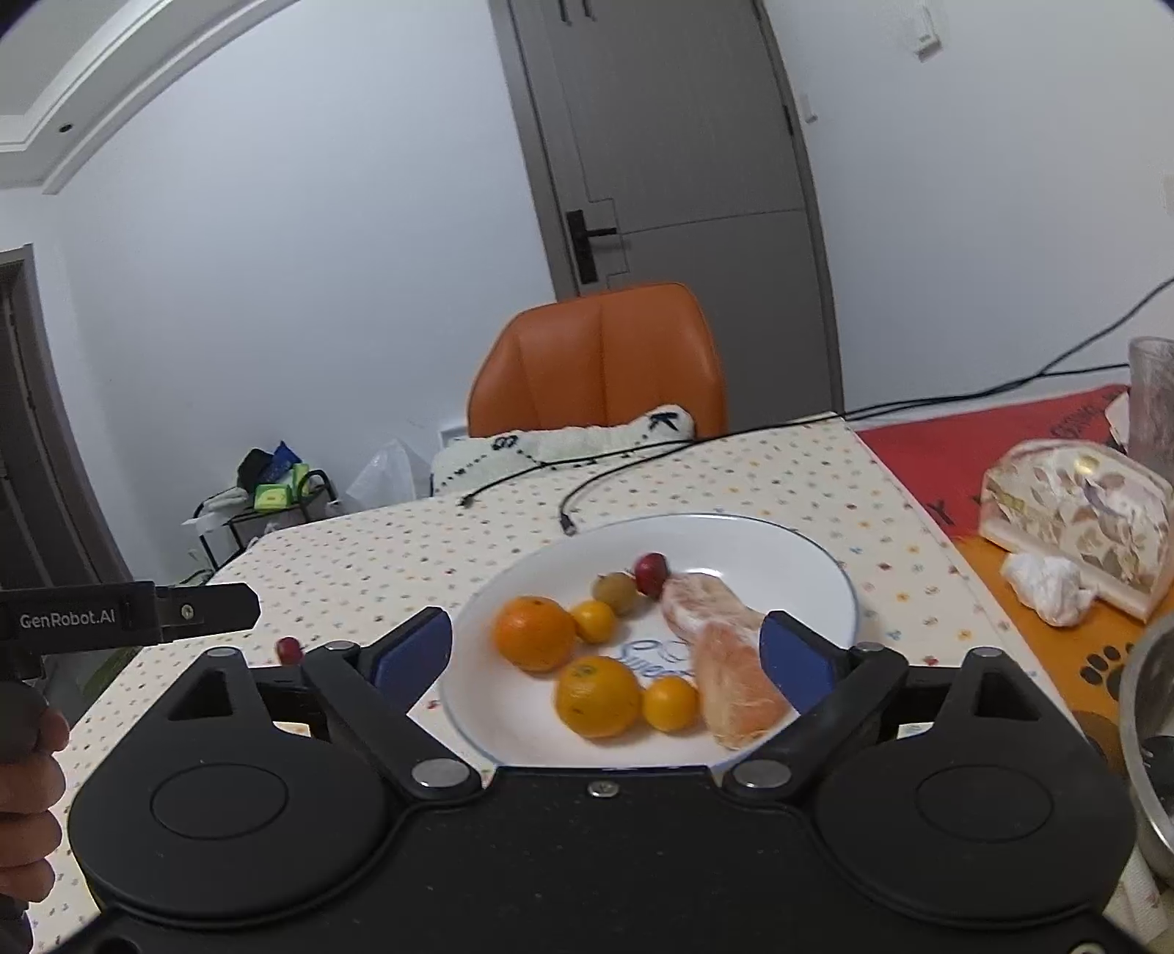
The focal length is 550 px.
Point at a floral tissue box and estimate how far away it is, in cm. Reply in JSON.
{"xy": [1057, 505], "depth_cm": 23.0}
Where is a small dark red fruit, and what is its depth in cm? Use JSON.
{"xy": [650, 571], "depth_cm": 31.0}
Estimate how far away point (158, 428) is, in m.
1.81
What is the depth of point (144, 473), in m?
1.90
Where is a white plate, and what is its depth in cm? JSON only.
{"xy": [499, 707], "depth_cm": 24.7}
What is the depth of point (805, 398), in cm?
172.7
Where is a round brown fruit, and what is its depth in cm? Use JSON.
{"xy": [617, 591], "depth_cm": 30.2}
